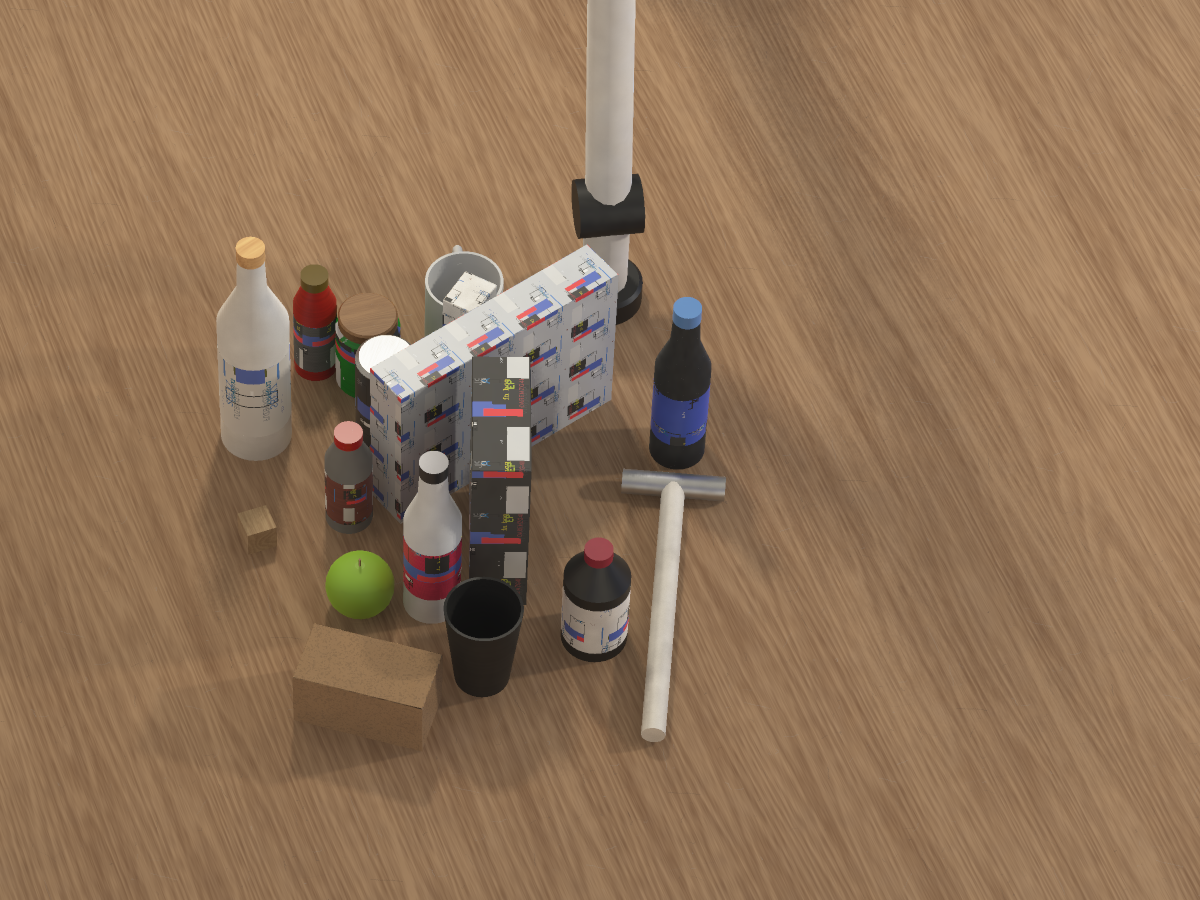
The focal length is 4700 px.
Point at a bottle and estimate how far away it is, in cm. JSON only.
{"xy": [431, 542], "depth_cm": 478.9}
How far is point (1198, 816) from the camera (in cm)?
477.7
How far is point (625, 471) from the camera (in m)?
4.999
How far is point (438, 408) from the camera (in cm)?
487.4
